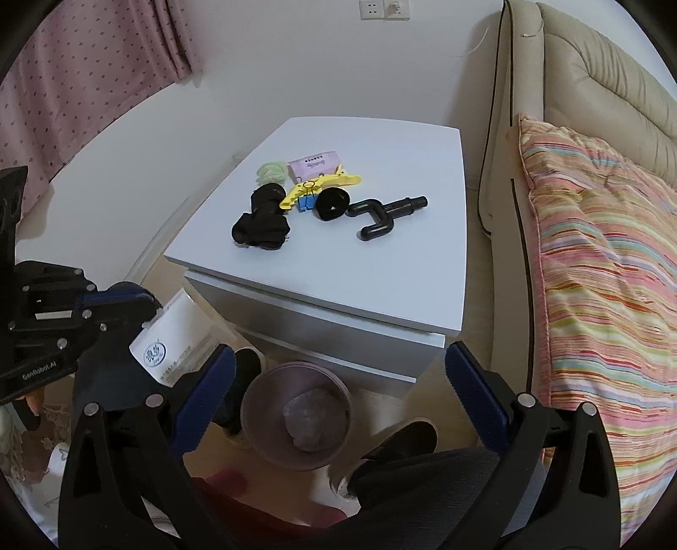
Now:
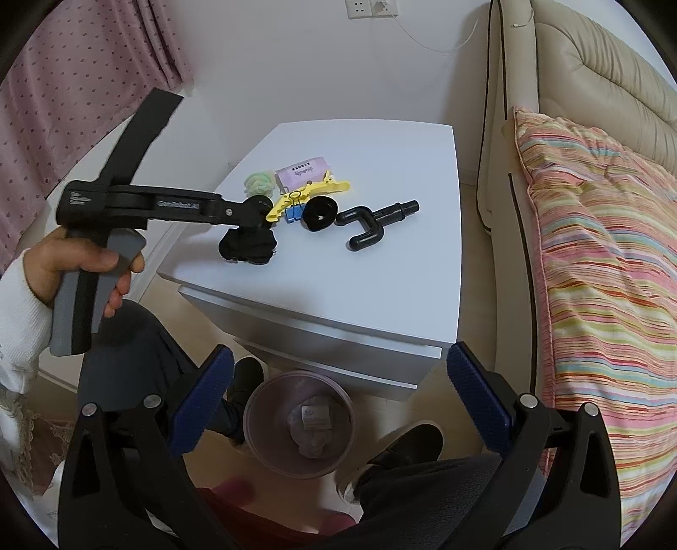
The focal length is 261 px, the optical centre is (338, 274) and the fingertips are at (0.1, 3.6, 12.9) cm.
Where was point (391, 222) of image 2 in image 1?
[401, 215]
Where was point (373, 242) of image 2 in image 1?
[383, 233]
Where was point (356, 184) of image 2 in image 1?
[366, 178]
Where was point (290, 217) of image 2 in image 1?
[302, 206]
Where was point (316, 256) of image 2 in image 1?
[328, 244]
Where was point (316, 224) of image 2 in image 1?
[328, 213]
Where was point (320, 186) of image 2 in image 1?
[332, 178]
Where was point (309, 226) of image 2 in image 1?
[321, 215]
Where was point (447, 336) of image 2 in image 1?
[451, 324]
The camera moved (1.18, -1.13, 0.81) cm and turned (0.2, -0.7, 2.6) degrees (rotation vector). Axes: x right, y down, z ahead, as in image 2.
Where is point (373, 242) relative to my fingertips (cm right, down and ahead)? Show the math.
Match in image 1: (383, 233)
Lens distortion: small
Corrected for the turn = (383, 233) rotated by (-0.2, 0.7, -2.6) degrees = (384, 232)
Shift in x = 384 - 373 = 11 px
Pixels from centre = 384 - 338 = 46 px
Depth = (focal length * move right - pixels from centre * move ahead) / shift = (261 * 1.18 - 46 * 0.81) / 11 = (307.98 - 37.26) / 11 = 270.72 / 11 = 24.6 cm
Right of the camera = (x - centre x) * depth / focal length = (373 - 338) * 24.6 / 261 = 3.3 cm
Down from the camera = (y - centre y) * depth / focal length = (242 - 274) * 24.6 / 261 = -3.0 cm
Offset = (right, down, depth) - fingertips = (3.3, -3.0, 24.6) - (0.1, 3.6, 12.9) = (3.2, -6.6, 11.7) cm
Between the fingers? no
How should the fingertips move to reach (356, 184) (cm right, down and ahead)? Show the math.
Match in image 1: (366, 178)
Lens distortion: small
Corrected for the turn = (366, 178) rotated by (-0.2, 0.7, -2.6) degrees = (365, 178)
Shift in x = 365 - 356 = 9 px, too small to triangulate
Estimated depth ≈ 30.5 cm
Right of the camera ≈ 2.2 cm
Down from the camera ≈ -11.0 cm
Offset = (right, down, depth) - fingertips = (2.2, -11.0, 30.5) - (0.1, 3.6, 12.9) = (2.1, -14.6, 17.6) cm
Between the fingers? no
